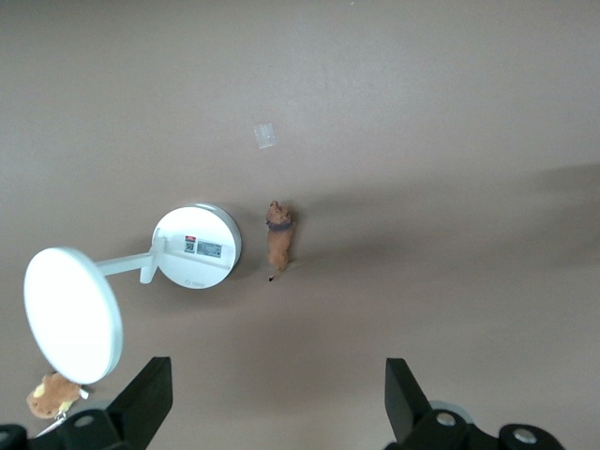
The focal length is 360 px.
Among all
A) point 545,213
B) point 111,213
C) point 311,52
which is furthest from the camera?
point 111,213

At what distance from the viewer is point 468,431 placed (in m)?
0.100

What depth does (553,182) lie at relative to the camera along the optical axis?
481mm

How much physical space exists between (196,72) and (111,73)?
0.115m

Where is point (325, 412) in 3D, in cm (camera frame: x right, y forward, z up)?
(3.7, 58.7, -29.9)

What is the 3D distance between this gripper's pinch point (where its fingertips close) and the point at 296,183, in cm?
35.8

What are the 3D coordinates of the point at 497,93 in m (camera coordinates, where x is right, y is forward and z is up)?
(0.247, 0.458, 0.172)

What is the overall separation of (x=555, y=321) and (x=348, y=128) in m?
0.413

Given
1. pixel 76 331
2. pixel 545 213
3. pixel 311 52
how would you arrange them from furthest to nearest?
pixel 545 213
pixel 311 52
pixel 76 331

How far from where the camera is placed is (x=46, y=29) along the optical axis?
0.468 meters

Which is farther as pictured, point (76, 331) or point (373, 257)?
point (373, 257)

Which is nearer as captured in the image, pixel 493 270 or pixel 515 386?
pixel 493 270

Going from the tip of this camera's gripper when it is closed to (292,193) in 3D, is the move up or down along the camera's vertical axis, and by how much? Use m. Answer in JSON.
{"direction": "up", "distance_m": 0.111}

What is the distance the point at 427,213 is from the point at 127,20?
46.7cm

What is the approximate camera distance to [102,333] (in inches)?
11.10

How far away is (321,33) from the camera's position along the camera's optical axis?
0.451 metres

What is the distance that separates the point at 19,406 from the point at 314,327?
1.753 feet

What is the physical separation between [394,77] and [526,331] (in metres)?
0.413

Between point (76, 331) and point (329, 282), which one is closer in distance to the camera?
point (76, 331)

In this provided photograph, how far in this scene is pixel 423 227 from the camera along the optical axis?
505 millimetres

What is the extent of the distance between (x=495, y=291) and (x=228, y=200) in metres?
0.405

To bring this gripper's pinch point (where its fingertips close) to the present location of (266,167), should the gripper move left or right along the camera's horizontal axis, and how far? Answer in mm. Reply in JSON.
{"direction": "left", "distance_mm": 39}

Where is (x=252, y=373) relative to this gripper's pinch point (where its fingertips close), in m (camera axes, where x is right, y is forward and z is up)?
(-0.070, 0.413, -0.168)

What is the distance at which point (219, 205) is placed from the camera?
513 millimetres

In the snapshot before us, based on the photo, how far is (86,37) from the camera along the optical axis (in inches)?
18.39

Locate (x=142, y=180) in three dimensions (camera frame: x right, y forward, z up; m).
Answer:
(-0.227, 0.510, 0.068)

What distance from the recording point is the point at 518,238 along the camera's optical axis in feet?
1.645
